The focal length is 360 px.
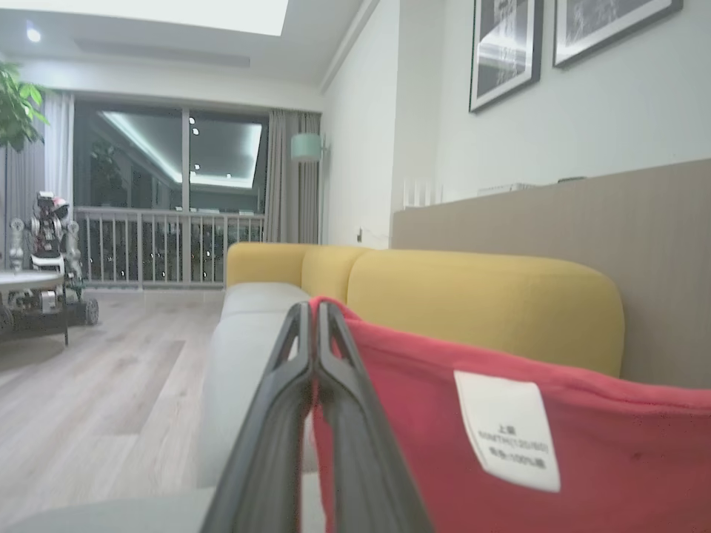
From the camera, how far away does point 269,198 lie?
3711 millimetres

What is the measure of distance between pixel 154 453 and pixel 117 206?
10.474 feet

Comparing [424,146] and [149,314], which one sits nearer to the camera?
[424,146]

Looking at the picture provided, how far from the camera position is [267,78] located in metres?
3.683

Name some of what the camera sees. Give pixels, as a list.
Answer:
- red garment [578, 443]

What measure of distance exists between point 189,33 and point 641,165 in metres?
3.340

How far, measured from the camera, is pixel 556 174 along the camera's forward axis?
4.598ft

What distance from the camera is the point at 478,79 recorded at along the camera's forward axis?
1.803 m

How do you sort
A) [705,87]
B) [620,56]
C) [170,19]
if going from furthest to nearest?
[170,19], [620,56], [705,87]

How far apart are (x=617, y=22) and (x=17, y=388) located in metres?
2.687

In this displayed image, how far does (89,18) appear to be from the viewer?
2553 millimetres

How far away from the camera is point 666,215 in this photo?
78.3cm

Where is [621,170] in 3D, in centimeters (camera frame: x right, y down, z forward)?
(80.7, -29.3, 117.8)

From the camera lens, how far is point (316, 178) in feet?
12.720

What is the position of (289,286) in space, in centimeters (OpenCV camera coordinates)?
(-46.5, 13.7, 250.3)

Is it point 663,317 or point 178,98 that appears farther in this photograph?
point 178,98

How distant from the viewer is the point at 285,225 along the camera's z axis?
3.778 metres

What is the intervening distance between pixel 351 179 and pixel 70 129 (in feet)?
9.171
